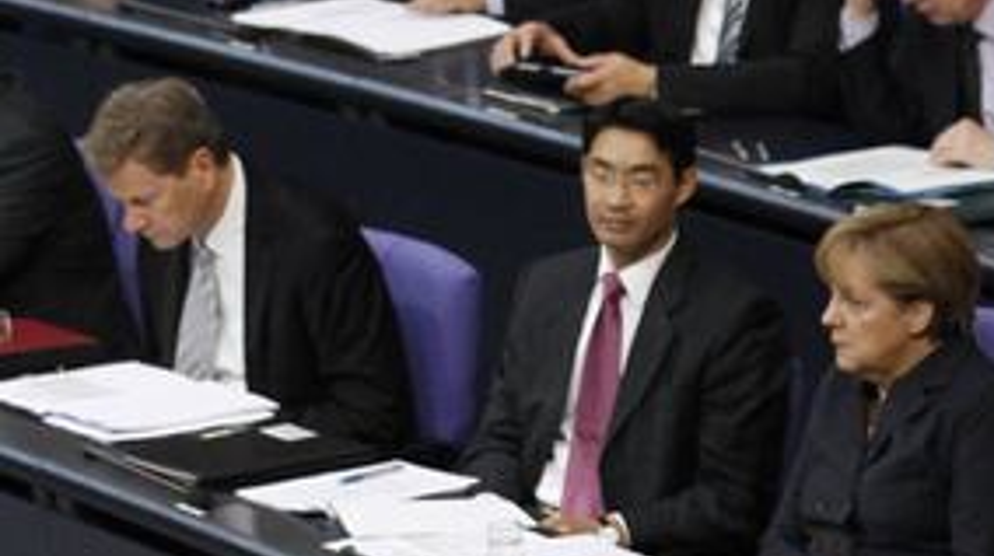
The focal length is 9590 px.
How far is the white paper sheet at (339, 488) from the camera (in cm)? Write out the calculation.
Opposite edges: (236, 494), (476, 483)
Physical size ≈ 37.8 cm
Size in the image = √((476 - 236)² + (494 - 483)²) = 240 px
Depth = focal length × physical size / size in the image = 9590 × 37.8 / 240 = 1510.4 cm
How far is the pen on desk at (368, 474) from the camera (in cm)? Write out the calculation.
Opposite edges: (340, 481), (404, 466)
Physical size ≈ 10.6 cm
Size in the image = √((404 - 340)² + (481 - 466)²) = 66 px
Depth = focal length × physical size / size in the image = 9590 × 10.6 / 66 = 1540.2 cm
